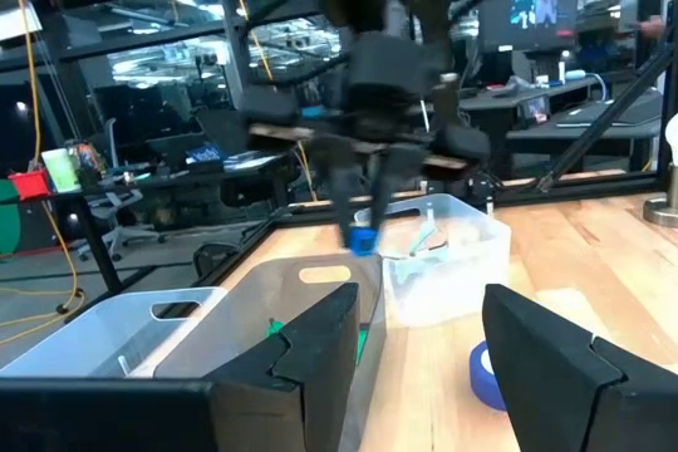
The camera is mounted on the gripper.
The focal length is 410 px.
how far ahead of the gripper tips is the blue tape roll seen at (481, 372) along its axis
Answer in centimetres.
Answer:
17.1
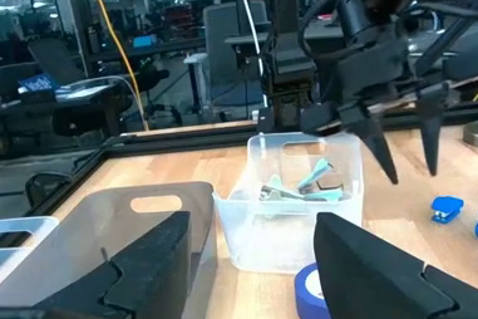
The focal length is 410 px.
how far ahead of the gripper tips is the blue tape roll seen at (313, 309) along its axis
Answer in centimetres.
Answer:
17.6
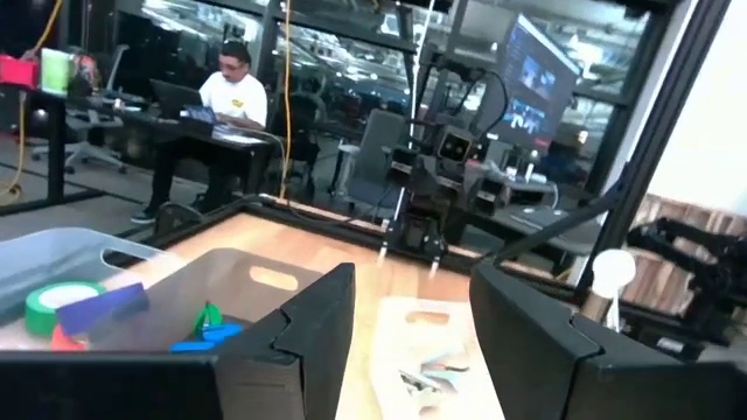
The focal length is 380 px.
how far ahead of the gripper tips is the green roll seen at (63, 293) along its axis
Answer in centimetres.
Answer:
22.8
